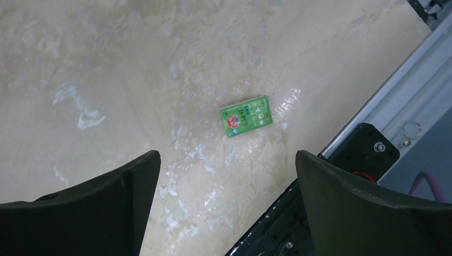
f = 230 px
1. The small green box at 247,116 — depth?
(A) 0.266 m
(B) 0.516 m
A
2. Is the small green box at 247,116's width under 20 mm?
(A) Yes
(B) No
B
